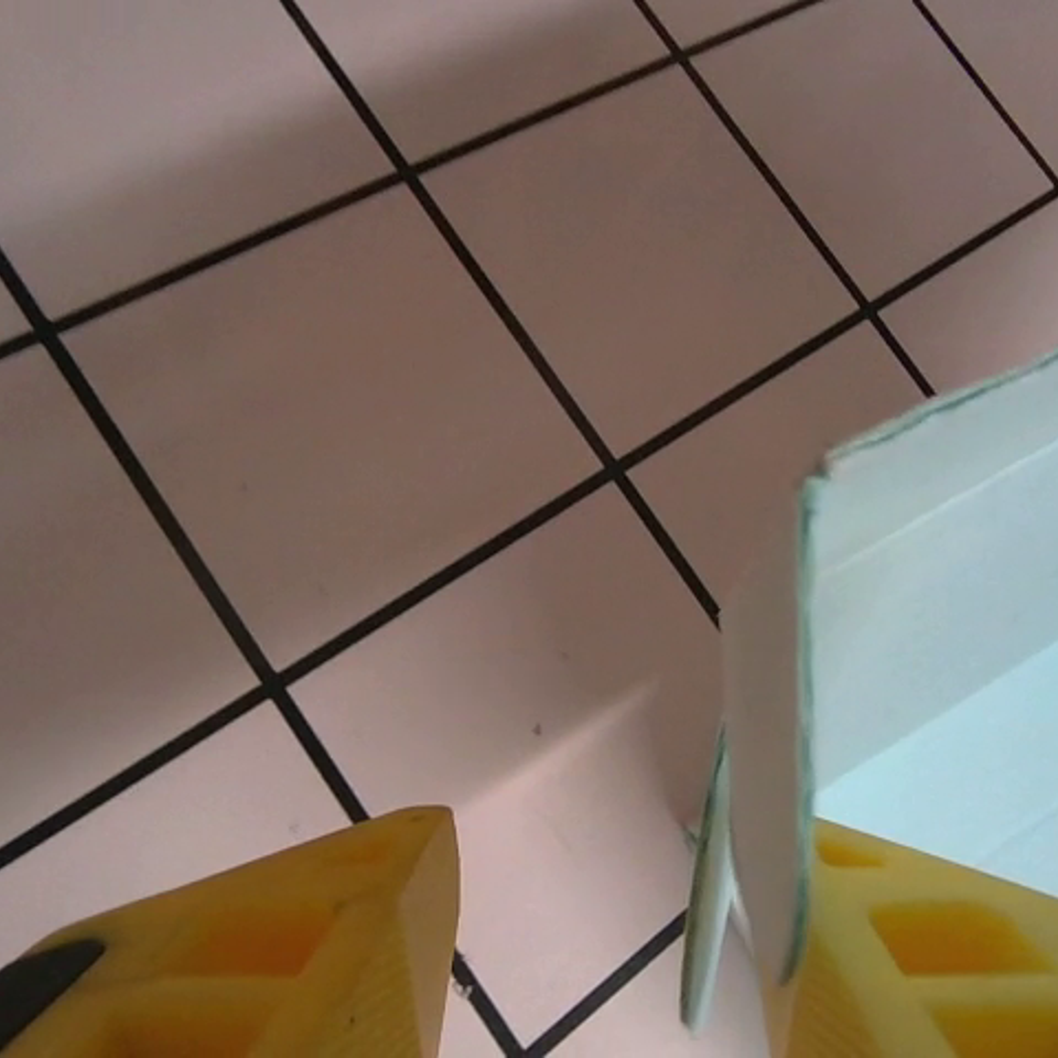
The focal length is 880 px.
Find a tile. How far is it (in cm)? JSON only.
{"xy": [622, 221], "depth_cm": 25.2}
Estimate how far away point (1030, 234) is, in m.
0.291
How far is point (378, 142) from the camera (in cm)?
23.9
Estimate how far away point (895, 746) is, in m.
0.224
